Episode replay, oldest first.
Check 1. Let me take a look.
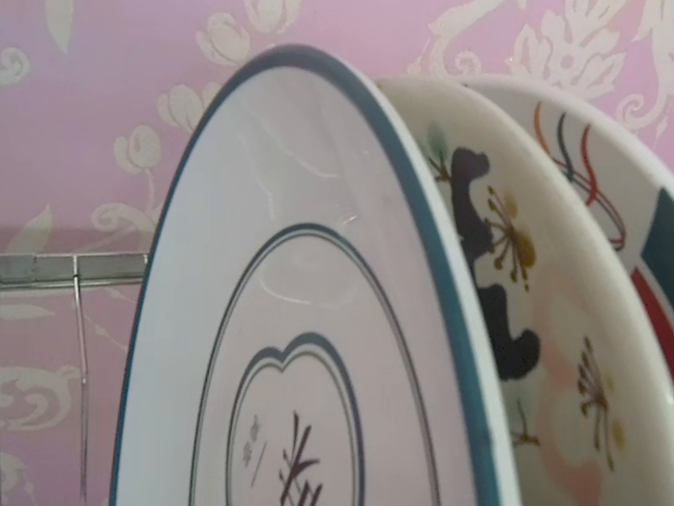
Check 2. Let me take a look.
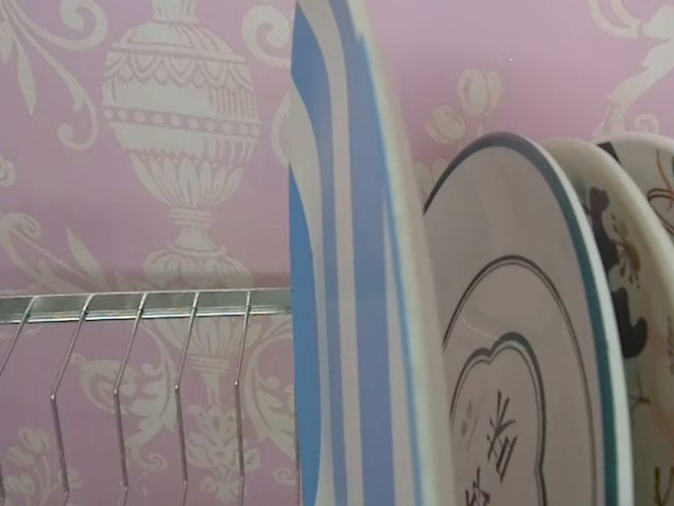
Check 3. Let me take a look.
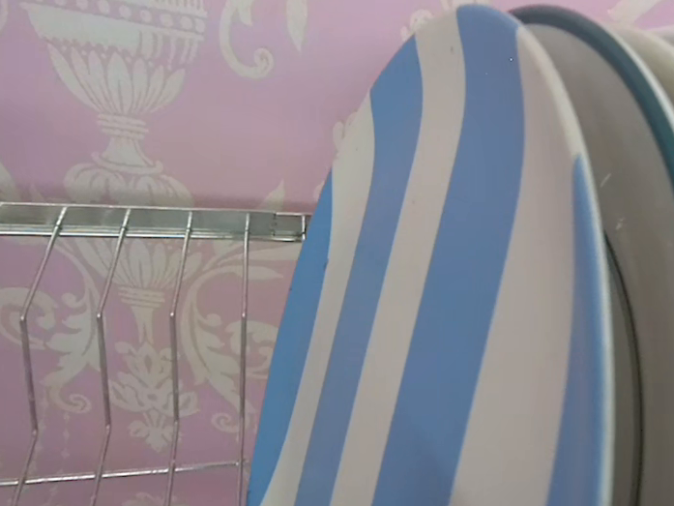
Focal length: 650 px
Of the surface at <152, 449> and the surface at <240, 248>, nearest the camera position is the surface at <240, 248>.
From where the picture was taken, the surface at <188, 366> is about 0.43 m away.
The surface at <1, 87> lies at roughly 0.33 m from the camera.
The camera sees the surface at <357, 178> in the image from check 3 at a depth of 0.21 m.
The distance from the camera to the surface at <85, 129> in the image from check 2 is 0.37 m.
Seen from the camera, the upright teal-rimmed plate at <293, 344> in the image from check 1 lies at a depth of 0.17 m.
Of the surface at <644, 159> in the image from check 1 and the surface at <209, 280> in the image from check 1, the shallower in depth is the surface at <644, 159> in the image from check 1.
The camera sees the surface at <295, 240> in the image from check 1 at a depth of 0.16 m.
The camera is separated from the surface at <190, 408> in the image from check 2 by 0.47 m.
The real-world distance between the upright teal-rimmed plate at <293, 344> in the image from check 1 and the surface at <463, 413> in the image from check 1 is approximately 0.09 m.
